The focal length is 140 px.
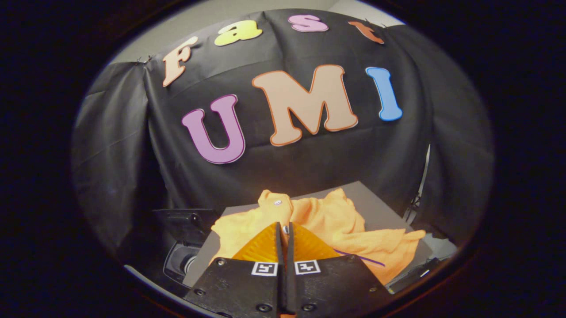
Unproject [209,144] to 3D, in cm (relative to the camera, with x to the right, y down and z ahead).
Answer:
(-30.5, -9.1, 50.7)

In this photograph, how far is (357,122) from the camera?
0.482 m

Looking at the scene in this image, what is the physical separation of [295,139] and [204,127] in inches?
14.05

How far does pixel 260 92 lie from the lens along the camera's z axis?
1.424 ft

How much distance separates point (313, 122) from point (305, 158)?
6.07 inches

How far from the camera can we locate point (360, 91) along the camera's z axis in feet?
1.437

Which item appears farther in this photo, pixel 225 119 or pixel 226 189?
pixel 226 189

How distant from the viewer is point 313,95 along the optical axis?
0.442m

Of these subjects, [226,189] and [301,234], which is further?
[226,189]

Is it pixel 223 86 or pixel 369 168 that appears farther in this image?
pixel 369 168

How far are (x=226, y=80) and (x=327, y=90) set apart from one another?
367 millimetres

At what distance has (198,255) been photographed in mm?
186

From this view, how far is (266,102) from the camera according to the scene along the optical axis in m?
0.448

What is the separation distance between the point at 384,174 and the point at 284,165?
46.8cm

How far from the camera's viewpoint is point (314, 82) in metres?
0.424

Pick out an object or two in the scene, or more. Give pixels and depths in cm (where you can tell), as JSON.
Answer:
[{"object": "black cloth wall", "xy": [132, 145]}, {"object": "orange garment", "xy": [336, 221]}, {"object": "dark washing machine", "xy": [183, 247], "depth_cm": 38.0}, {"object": "dark raised lid", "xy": [183, 218], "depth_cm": 34.1}, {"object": "thin purple cord", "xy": [372, 261]}, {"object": "metal stand", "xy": [418, 198]}]

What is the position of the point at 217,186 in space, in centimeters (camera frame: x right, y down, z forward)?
(-30.6, 11.0, 58.3)

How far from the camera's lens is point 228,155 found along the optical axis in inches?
20.64
